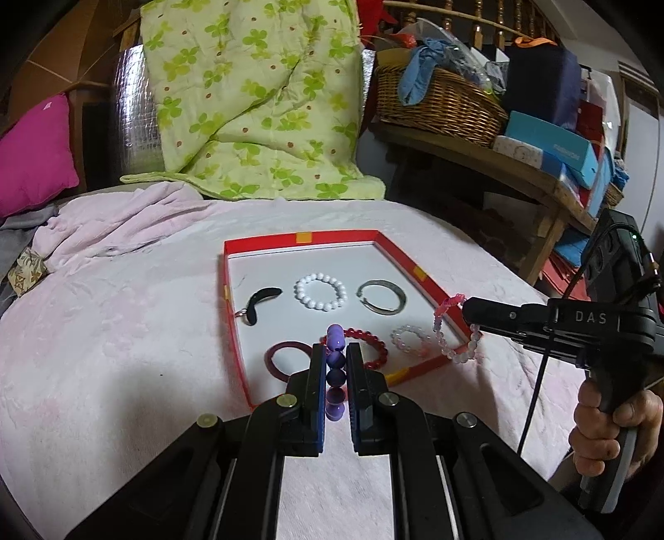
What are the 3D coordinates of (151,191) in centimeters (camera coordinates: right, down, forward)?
(-38.3, -20.0, 41.5)

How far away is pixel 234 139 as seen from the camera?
686mm

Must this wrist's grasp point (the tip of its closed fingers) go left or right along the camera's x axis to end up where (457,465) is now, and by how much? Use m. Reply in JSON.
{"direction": "right", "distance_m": 0.032}

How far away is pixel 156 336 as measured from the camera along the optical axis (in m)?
0.23

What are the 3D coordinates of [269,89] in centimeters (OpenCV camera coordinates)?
(-21.2, -66.4, 66.0)

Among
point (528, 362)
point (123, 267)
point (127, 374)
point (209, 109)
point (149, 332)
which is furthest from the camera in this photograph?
point (209, 109)

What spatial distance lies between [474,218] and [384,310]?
761mm

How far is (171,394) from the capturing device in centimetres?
18.7

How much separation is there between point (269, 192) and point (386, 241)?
373mm

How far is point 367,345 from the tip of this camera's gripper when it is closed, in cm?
13.9

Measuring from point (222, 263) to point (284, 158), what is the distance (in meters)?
0.53

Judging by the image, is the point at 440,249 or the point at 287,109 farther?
the point at 287,109

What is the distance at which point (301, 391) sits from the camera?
87mm

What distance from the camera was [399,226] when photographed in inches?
22.66

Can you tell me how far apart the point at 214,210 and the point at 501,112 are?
0.89 metres

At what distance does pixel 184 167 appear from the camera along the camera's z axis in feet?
2.31

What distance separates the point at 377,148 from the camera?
101.1 cm

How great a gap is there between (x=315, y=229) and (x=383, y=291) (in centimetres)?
21.0

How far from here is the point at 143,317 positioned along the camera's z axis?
0.816ft

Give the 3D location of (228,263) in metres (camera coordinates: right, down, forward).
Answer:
(-0.149, -0.032, 0.347)

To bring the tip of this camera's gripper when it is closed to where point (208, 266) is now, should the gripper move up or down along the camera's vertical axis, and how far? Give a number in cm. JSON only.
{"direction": "up", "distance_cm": 6.3}

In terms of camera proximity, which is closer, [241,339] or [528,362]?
[241,339]

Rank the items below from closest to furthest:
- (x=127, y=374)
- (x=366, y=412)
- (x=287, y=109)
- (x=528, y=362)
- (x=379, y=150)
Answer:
(x=366, y=412) < (x=127, y=374) < (x=528, y=362) < (x=287, y=109) < (x=379, y=150)

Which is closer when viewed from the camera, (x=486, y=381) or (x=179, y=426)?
(x=179, y=426)

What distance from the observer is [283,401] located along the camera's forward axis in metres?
0.08

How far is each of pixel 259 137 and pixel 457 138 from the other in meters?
0.62

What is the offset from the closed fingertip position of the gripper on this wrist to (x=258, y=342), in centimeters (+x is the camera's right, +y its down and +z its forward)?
(-7.3, 2.3, 11.4)
